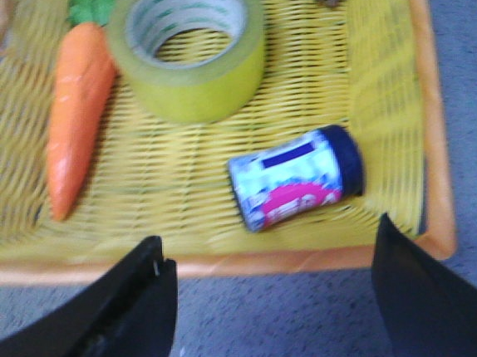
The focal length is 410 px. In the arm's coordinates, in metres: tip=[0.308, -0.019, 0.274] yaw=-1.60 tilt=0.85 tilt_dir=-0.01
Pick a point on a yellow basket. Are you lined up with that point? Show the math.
Yellow basket: at (353, 66)
Going straight down, the gripper lands at: (280, 322)
Offset right in the image ≈ 0.064 m
Offset up in the image ≈ 0.184 m
Image right, in the arm's axes = (cos(yaw), sin(yaw)) = (cos(-1.60), sin(-1.60)) = (-0.029, -1.000)
Image up, in the arm's axes = (-sin(yaw), cos(yaw)) = (1.000, -0.029)
Move = offset right × image right + offset up × image up = 0.064 × (-0.029, -1.000) + 0.184 × (1.000, -0.029) = (0.182, -0.069) m
New position = tip + move = (0.308, -0.019) + (0.182, -0.069) = (0.490, -0.088) m
Distance to move = √(0.182² + (-0.069)²) = 0.195 m
Lined up (within 0.02 m)? 0.195 ≥ 0.02, so no
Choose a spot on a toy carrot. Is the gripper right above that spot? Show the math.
Toy carrot: at (86, 72)
Going straight down, the gripper lands at: (280, 322)
Offset right in the image ≈ -0.133 m
Offset up in the image ≈ 0.161 m
Image right, in the arm's axes = (cos(yaw), sin(yaw)) = (cos(-1.60), sin(-1.60)) = (-0.029, -1.000)
Image up, in the arm's axes = (-sin(yaw), cos(yaw)) = (1.000, -0.029)
Move = offset right × image right + offset up × image up = -0.133 × (-0.029, -1.000) + 0.161 × (1.000, -0.029) = (0.165, 0.128) m
New position = tip + move = (0.308, -0.019) + (0.165, 0.128) = (0.473, 0.109) m
Distance to move = √(0.165² + 0.128²) = 0.209 m
Lined up (within 0.02 m)? 0.209 ≥ 0.02, so no
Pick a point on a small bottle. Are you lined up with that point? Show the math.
Small bottle: at (281, 181)
Going straight down, the gripper lands at: (280, 322)
Offset right in the image ≈ 0.003 m
Offset up in the image ≈ 0.069 m
Image right, in the arm's axes = (cos(yaw), sin(yaw)) = (cos(-1.60), sin(-1.60)) = (-0.029, -1.000)
Image up, in the arm's axes = (-sin(yaw), cos(yaw)) = (1.000, -0.029)
Move = offset right × image right + offset up × image up = 0.003 × (-0.029, -1.000) + 0.069 × (1.000, -0.029) = (0.069, -0.005) m
New position = tip + move = (0.308, -0.019) + (0.069, -0.005) = (0.377, -0.024) m
Distance to move = √(0.069² + (-0.005)²) = 0.069 m
Lined up (within 0.02 m)? 0.069 ≥ 0.02, so no
